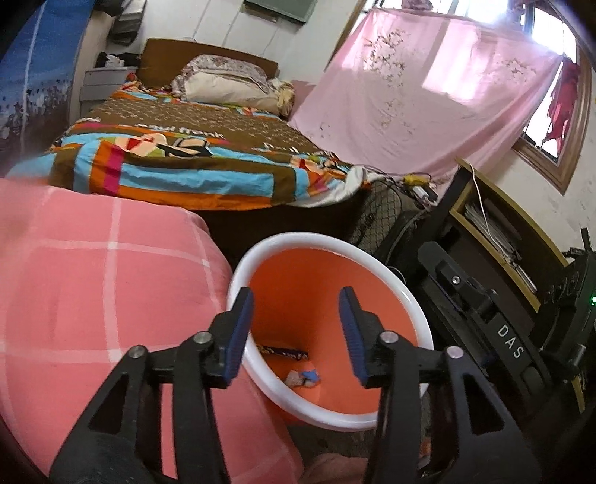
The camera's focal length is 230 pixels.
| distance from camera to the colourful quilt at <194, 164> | 48.5 centimetres |
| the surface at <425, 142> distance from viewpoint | 85.9 centimetres |
